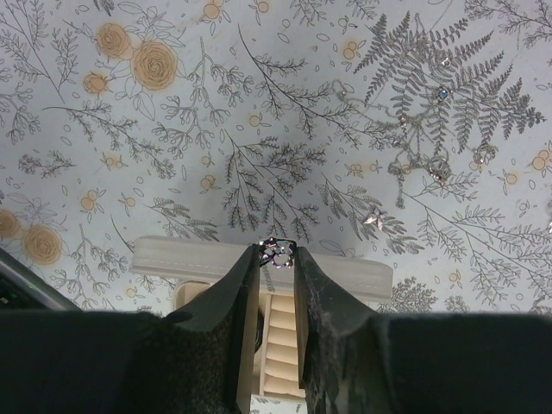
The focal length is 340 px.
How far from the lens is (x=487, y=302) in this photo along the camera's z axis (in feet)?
0.991

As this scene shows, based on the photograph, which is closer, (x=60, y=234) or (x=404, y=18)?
(x=404, y=18)

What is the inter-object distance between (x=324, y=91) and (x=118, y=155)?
18.9 cm

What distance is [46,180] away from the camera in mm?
309

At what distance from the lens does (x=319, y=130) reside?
0.284 metres

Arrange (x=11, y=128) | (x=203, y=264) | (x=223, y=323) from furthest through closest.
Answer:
1. (x=11, y=128)
2. (x=203, y=264)
3. (x=223, y=323)

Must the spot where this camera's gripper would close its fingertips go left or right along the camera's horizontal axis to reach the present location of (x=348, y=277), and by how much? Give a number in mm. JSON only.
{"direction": "right", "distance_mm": 39}

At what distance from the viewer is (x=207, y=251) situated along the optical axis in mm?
189

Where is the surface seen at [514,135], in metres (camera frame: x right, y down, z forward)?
(0.193, -0.062, 0.274)

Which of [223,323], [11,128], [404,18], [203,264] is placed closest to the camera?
[223,323]

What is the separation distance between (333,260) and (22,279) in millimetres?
318

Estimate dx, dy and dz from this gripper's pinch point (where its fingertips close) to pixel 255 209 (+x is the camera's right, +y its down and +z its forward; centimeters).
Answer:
(-2.0, -2.0, 15.1)

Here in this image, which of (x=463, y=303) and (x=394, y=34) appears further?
(x=463, y=303)

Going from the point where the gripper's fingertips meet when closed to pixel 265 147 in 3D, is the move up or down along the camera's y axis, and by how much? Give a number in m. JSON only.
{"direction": "up", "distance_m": 0.073}

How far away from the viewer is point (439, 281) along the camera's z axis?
302 mm

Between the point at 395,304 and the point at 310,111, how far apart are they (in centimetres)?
18.9

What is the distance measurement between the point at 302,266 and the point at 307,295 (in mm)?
24

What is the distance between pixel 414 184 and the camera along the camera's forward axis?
0.287m

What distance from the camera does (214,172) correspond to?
297 mm

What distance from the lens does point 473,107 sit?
0.272 metres

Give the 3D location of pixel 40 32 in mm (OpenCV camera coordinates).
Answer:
(-204, -152, 285)

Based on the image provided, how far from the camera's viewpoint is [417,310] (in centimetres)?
30.8

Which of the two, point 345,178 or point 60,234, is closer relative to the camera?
point 345,178

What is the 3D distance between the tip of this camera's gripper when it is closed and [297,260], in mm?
24

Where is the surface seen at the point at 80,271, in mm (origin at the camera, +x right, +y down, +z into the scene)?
(-192, 59, 324)

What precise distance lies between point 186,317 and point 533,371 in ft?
0.202

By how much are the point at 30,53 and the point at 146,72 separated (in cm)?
10.4
